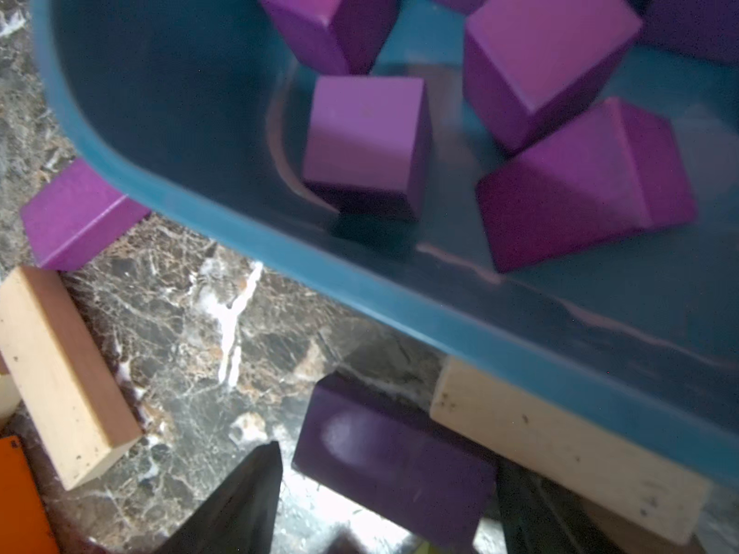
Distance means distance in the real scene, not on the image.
**Question:** Compute the norm of the vector from the spot at (x=113, y=488) to the spot at (x=333, y=514). Roughly is fine.
**Answer:** About 0.10 m

**Question:** Compute the norm of the vector from the spot at (x=669, y=16) to the spot at (x=268, y=168). Roughly is fine.
**Answer:** About 0.13 m

**Question:** Compute the norm of the vector from the spot at (x=477, y=168) to the spot at (x=288, y=106). Roughly is fine.
**Answer:** About 0.08 m

**Question:** Compute the depth of the spot at (x=51, y=62) in camera coordinates. Roughly is fine.
**Answer:** About 0.07 m

**Question:** Depth of the spot at (x=477, y=168) from the viewer? Roughly is fine.
**Answer:** About 0.11 m

**Question:** Need to know the nearer one: the spot at (x=669, y=16) or the spot at (x=288, y=106).
**Answer:** The spot at (x=669, y=16)

**Question:** The spot at (x=113, y=488) is how far from the camera? Roughly is fine.
**Answer:** About 0.14 m

**Question:** Depth reading at the spot at (x=333, y=514)? Roughly is fine.
**Answer:** About 0.11 m

